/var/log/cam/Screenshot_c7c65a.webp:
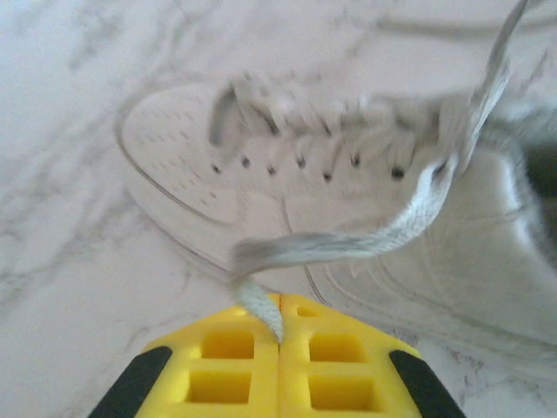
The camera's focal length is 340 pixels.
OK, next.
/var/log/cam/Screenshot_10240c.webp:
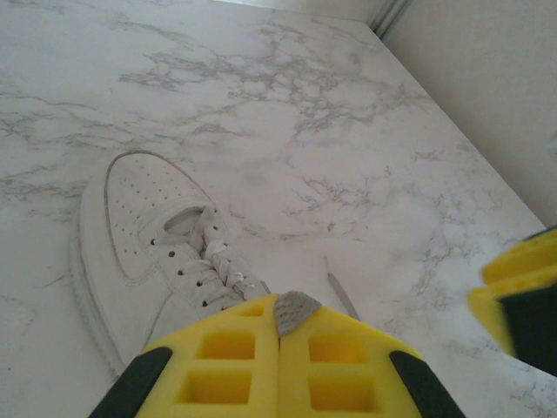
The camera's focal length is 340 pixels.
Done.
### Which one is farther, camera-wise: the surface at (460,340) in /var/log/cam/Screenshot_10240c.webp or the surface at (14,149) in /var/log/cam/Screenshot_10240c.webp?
surface at (460,340) in /var/log/cam/Screenshot_10240c.webp

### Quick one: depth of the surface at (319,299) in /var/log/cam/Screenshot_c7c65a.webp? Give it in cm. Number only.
13.4

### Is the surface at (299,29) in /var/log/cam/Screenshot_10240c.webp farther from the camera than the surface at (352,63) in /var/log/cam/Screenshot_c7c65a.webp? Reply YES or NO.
YES.

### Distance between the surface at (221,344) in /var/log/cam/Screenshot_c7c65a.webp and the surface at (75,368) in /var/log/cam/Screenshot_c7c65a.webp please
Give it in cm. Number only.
16.6

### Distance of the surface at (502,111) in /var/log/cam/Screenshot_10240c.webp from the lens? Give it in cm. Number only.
61.0

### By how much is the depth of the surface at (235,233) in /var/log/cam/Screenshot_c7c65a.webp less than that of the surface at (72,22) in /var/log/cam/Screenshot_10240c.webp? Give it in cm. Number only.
20.9

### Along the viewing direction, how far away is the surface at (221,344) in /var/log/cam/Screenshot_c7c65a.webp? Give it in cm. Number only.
7.4

